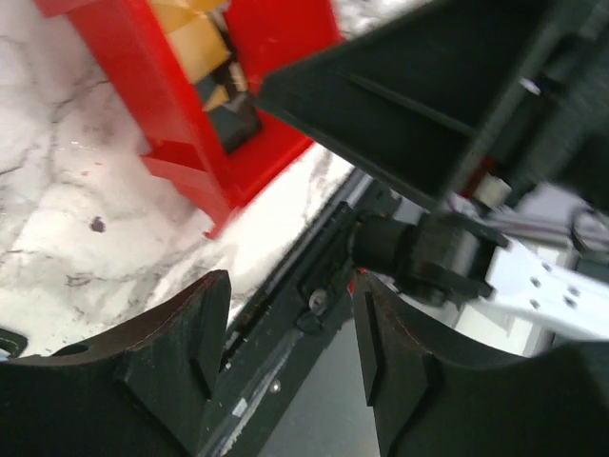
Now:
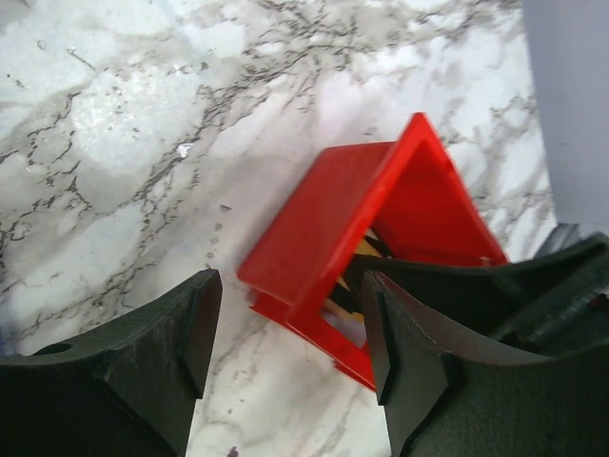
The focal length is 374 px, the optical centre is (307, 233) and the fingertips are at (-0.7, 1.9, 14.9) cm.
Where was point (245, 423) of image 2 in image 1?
[108, 191]
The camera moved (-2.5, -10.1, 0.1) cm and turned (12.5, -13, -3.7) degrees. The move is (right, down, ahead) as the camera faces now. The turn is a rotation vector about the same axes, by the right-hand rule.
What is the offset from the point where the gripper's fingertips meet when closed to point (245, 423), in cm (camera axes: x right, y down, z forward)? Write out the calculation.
Same point in image 1: (108, 191)
Lens distortion: small
With the camera's turn undone = (108, 191) rotated by (-12.5, 13, 3.7) degrees = (208, 264)
Disparity in y = 264 - 423 = -159 px
Pixels from centre = 264 - 233 = 31 px
Depth = (focal length · move down - pixels from centre · move ahead) / disparity = (374 · (-10.1) - 31 · 0.1) / (-159) = (-3777.4 - 3.1) / (-159) = -3780.5 / (-159) = 23.8 cm
Right of the camera = (x - centre x) · depth / focal length = (245 - 307) · 23.8 / 374 = -3.9 cm
Down from the camera = (y - centre y) · depth / focal length = (423 - 233) · 23.8 / 374 = 12.1 cm
Offset = (right, down, depth) - fingertips = (-3.9, 12.1, 23.8) - (-0.7, 1.9, 14.9) = (-3.2, 10.2, 8.9) cm
Would the fingertips close on that exact spot? no
